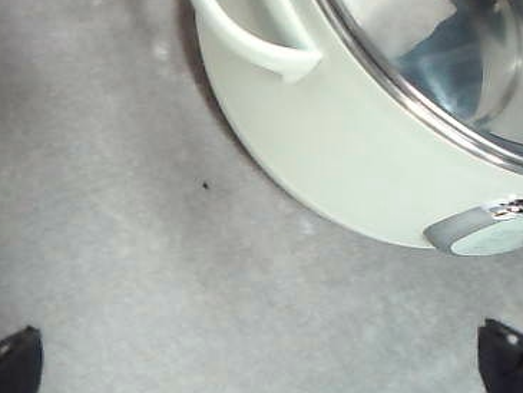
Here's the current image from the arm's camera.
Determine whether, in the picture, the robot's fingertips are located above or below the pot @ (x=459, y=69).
Below
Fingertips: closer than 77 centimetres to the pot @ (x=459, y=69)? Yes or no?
Yes
